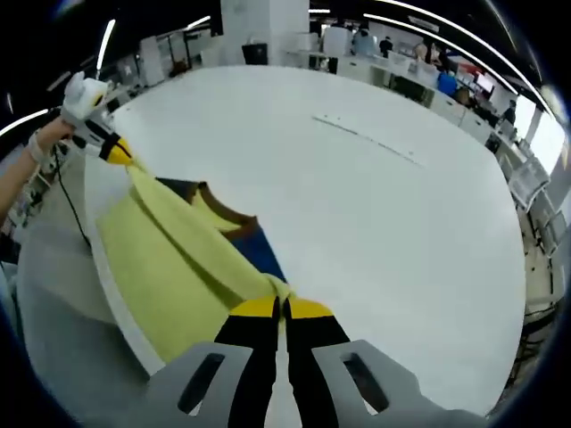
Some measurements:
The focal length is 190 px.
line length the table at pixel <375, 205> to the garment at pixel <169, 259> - 29.3cm.
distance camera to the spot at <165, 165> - 34.0cm.
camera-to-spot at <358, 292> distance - 18.7cm.
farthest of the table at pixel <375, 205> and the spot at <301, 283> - The table at pixel <375, 205>.
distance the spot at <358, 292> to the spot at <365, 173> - 20.4cm.
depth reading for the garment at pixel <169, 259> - 20.2cm.
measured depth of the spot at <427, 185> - 28.4cm.
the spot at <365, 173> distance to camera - 30.1cm.
